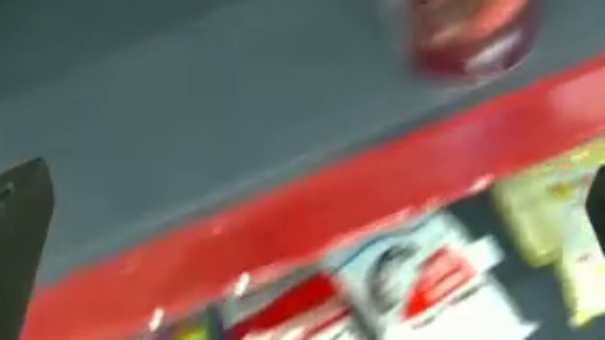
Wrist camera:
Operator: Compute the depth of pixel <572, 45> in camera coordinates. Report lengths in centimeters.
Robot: Looks like 34.0 cm.
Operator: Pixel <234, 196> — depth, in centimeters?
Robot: It's about 33.3 cm away.
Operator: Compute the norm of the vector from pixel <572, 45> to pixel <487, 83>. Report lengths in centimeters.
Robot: About 4.4 cm apart.
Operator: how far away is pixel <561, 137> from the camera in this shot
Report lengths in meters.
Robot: Looks like 0.348 m.
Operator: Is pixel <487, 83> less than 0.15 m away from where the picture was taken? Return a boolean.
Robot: False
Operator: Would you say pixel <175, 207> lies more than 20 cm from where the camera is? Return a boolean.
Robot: True
